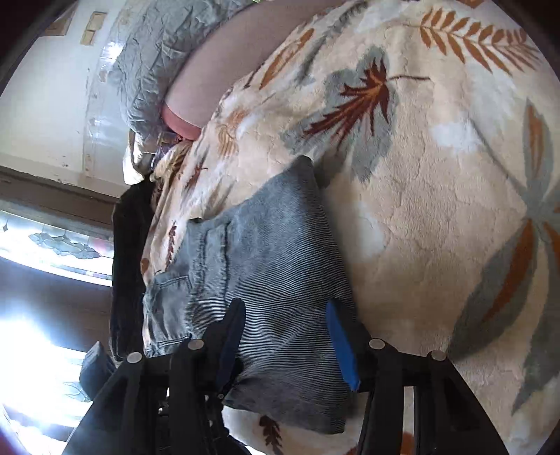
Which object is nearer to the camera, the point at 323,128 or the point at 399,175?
the point at 399,175

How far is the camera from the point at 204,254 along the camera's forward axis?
0.773 ft

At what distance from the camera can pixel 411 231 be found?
99 millimetres

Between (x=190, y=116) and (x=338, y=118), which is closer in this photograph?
(x=338, y=118)

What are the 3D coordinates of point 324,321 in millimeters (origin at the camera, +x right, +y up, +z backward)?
(23, -43, -116)

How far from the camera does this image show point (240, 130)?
23.9 cm

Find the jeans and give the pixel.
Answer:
(265, 265)

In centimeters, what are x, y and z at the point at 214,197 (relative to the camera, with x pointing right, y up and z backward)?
(-10.5, 7.5, -31.0)

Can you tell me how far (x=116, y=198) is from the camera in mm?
1092

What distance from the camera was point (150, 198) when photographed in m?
0.779

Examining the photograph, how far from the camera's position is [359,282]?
0.387 ft

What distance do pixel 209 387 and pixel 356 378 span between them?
5.2cm

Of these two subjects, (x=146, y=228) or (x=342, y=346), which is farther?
(x=146, y=228)

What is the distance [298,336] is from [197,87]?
645mm

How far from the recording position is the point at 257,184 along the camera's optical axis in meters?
0.226

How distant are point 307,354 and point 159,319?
0.918ft

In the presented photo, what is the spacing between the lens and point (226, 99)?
0.417m

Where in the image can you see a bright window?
(52, 245)

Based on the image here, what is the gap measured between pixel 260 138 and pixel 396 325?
0.218 metres
